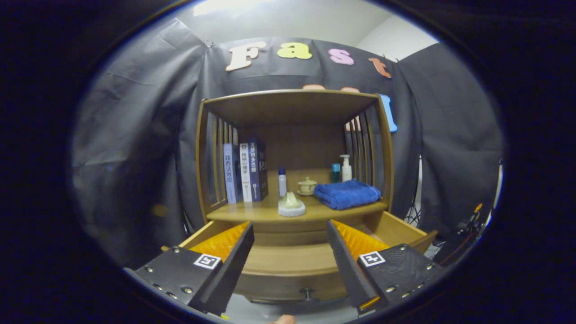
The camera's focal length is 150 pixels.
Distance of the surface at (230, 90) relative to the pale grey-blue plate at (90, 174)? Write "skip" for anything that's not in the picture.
skip
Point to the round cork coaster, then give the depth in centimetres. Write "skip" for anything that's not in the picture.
skip
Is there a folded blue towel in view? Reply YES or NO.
YES
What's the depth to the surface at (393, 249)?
6.5 centimetres
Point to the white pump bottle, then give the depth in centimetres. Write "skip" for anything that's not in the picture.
(346, 168), 61.6 centimetres
